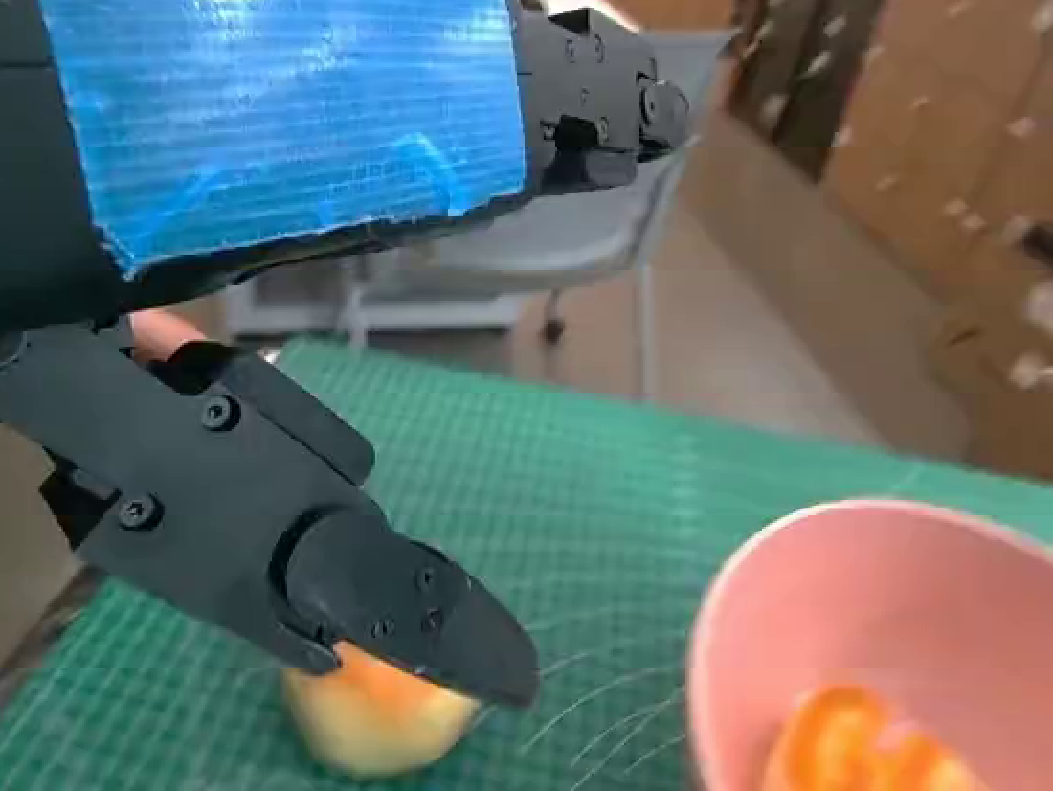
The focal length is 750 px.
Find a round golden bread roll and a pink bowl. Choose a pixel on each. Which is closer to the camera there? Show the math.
Round golden bread roll: pixel (372, 723), depth ≈ 25.7 cm
Pink bowl: pixel (1002, 646), depth ≈ 29.7 cm
Compare the depths: 25.7 < 29.7
Closer: round golden bread roll
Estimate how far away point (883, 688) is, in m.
0.312
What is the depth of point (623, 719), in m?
0.308
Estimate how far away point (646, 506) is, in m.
0.413
